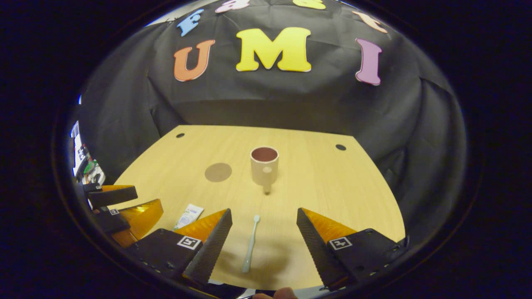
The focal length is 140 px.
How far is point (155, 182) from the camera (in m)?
0.36
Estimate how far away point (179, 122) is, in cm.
71.9
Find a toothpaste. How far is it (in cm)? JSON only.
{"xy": [193, 211], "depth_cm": 28.2}
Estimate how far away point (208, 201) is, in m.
0.32
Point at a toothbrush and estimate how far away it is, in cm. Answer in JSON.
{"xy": [257, 217], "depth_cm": 28.2}
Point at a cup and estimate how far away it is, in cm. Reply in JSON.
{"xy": [264, 155], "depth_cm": 37.3}
